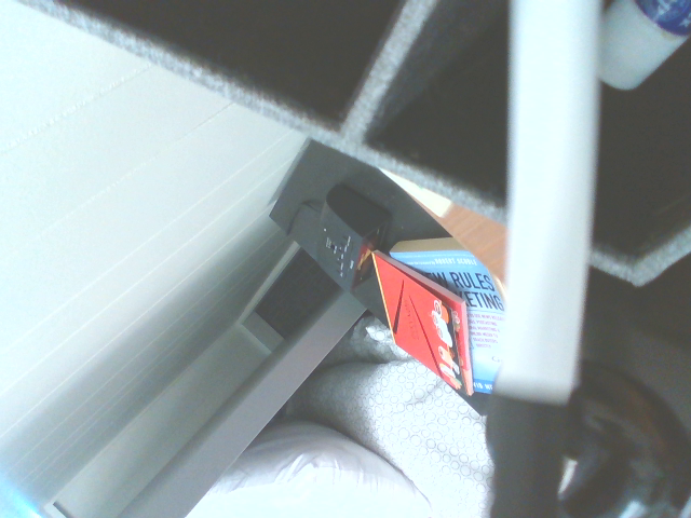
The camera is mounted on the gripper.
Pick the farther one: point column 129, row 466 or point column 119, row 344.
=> point column 129, row 466
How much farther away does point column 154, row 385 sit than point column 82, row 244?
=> 113.2 centimetres
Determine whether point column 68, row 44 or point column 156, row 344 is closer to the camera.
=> point column 68, row 44
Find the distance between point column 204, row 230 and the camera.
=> 69.6 centimetres
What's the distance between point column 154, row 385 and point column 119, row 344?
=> 79.9 centimetres
